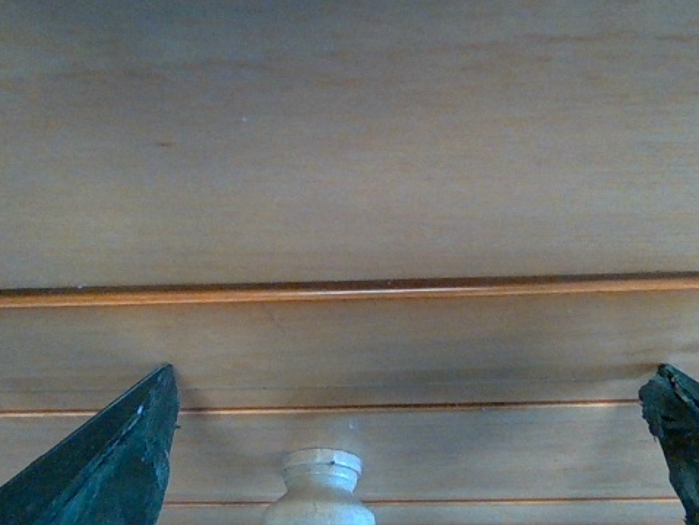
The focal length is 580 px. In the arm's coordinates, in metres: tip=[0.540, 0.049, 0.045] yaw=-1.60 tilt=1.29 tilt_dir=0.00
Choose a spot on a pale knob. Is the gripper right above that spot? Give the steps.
Pale knob: at (320, 509)
Spot straight below the gripper: (400, 375)
Error right in the picture: about -0.019 m
Error up in the picture: about -0.009 m
Picture right, in the arm's axes = (cos(yaw), sin(yaw)) = (cos(-1.60), sin(-1.60)) = (-0.029, -1.000)
Picture up, in the arm's axes = (-sin(yaw), cos(yaw)) = (1.000, -0.029)
Move = error right * picture right + error up * picture up = -0.019 * (-0.029, -1.000) + (-0.009) * (1.000, -0.029) = (-0.008, 0.019) m
New position = tip + move = (0.540, 0.049) + (-0.008, 0.019) = (0.532, 0.068) m
Distance to move = sqrt((-0.008)^2 + 0.019^2) = 0.021 m
Lined up (within 0.02 m)? 0.021 >= 0.02, so no
